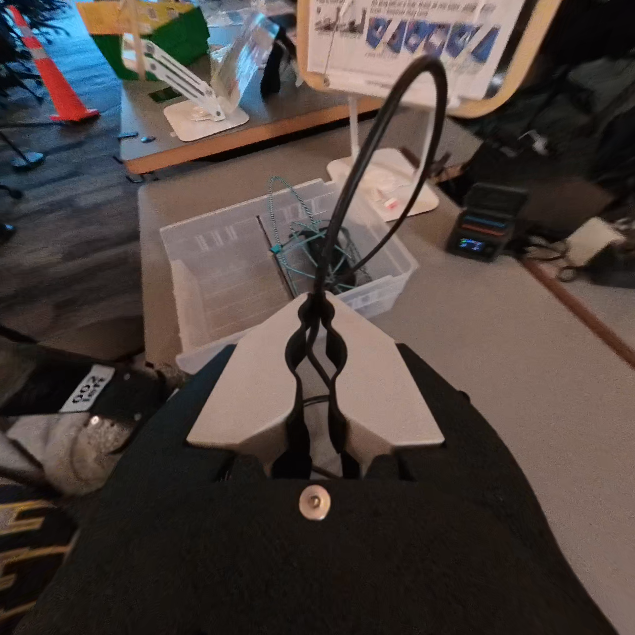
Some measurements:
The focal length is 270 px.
Need the farther of the spot at 211,154 and the spot at 8,444 from the camera. Return JSON.
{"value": "spot at 211,154"}
Work out how far the spot at 612,495 is from the camera's viewpoint. Give it in cm. Return JSON.
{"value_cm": 26.6}
What's the spatial distance between the spot at 333,304 and the spot at 141,433 in cm? Return JSON.
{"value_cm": 8.1}
